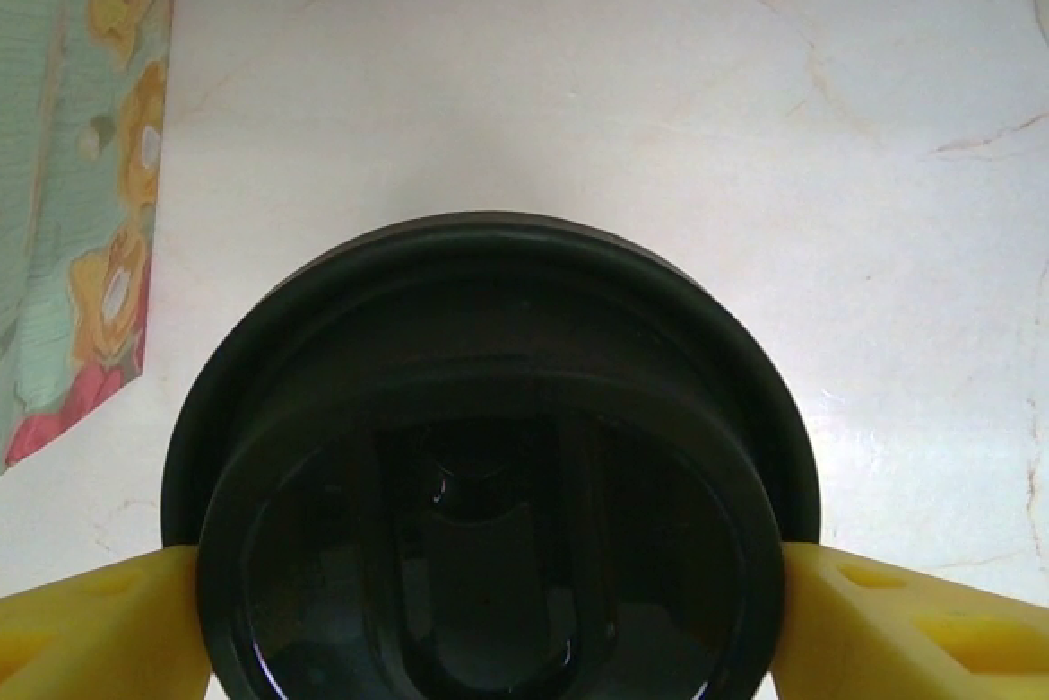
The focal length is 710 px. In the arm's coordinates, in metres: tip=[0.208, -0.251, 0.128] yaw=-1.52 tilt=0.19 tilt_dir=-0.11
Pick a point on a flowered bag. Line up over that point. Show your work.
Flowered bag: pixel (27, 158)
Spot straight below the gripper: (488, 581)
Gap right in the picture: about -0.078 m
Gap up in the picture: about 0.054 m
Picture right, in the arm's axes = (cos(yaw), sin(yaw)) = (cos(-1.52), sin(-1.52)) = (0.051, -0.999)
Picture up, in the arm's axes = (-sin(yaw), cos(yaw)) = (0.999, 0.051)
Move = gap right * picture right + gap up * picture up = -0.078 * (0.051, -0.999) + 0.054 * (0.999, 0.051) = (0.050, 0.081) m
New position = tip + move = (0.208, -0.251) + (0.050, 0.081) = (0.258, -0.170) m
Length of the move = sqrt(0.050^2 + 0.081^2) = 0.095 m
Lined up to begin with (within 0.02 m)? 0.095 >= 0.02, so no
